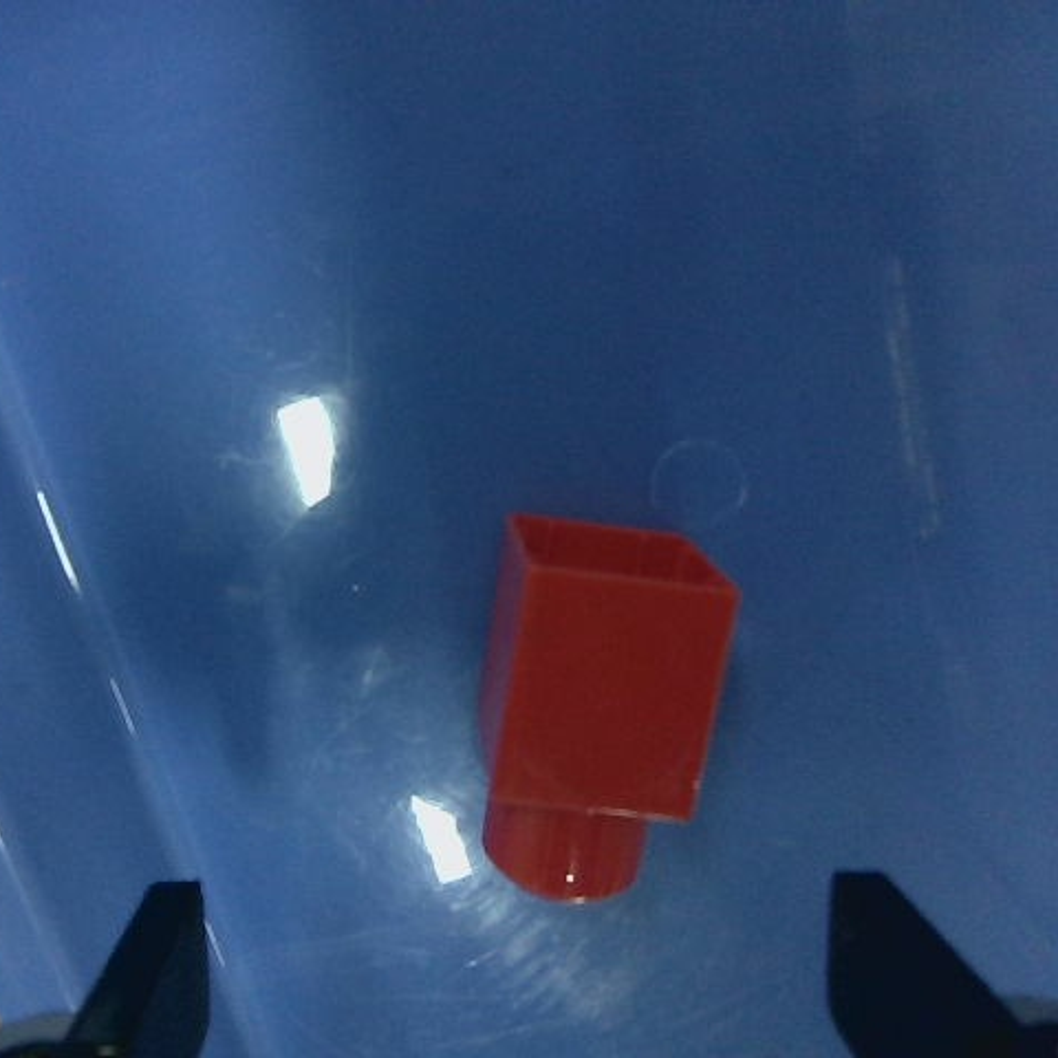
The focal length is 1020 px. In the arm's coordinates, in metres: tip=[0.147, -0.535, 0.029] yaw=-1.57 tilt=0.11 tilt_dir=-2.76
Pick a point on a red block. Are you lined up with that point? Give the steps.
Red block: pixel (613, 618)
Spot straight below the gripper: (509, 894)
Offset right in the picture ≈ 0.014 m
Offset up in the picture ≈ 0.048 m
Picture right, in the arm's axes = (cos(yaw), sin(yaw)) = (cos(-1.57), sin(-1.57)) = (0.001, -1.000)
Picture up, in the arm's axes = (-sin(yaw), cos(yaw)) = (1.000, 0.001)
Move = offset right × picture right + offset up × picture up = 0.014 × (0.001, -1.000) + 0.048 × (1.000, 0.001) = (0.048, -0.014) m
New position = tip + move = (0.147, -0.535) + (0.048, -0.014) = (0.195, -0.549) m
Length of the move = √(0.048² + (-0.014)²) = 0.050 m
Lined up (within 0.02 m)? 0.050 ≥ 0.02, so no
